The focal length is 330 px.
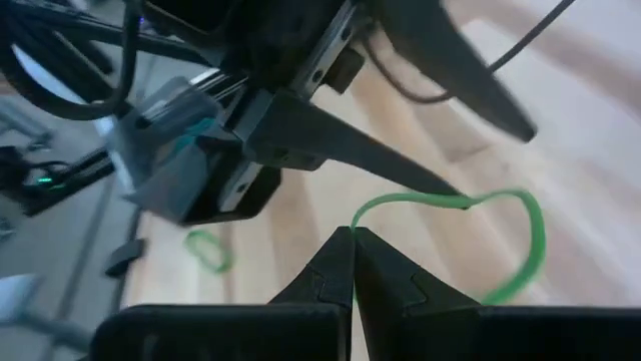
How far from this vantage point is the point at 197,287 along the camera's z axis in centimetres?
31.9

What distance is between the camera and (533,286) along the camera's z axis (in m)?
0.202

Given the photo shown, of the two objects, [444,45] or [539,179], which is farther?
[539,179]

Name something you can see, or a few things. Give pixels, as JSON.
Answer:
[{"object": "light green band", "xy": [521, 252]}]

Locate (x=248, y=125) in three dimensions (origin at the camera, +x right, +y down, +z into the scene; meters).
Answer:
(-0.027, -0.021, 0.120)

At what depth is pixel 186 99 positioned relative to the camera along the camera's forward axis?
0.471 m

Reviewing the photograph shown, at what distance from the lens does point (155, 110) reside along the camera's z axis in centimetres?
47.4

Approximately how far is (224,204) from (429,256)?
0.160m

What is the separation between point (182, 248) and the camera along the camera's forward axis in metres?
0.362

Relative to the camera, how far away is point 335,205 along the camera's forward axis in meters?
0.308

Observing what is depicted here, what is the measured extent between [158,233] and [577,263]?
41.1 centimetres

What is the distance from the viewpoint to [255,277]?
0.296 metres

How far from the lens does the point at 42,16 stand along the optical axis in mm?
389

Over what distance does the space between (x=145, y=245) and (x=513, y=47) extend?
464 mm

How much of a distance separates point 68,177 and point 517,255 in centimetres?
69.3

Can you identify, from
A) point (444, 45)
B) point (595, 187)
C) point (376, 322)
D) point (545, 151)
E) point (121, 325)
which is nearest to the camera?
point (121, 325)

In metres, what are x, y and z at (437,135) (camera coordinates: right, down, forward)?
(0.108, -0.044, 0.305)

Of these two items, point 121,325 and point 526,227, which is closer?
point 121,325
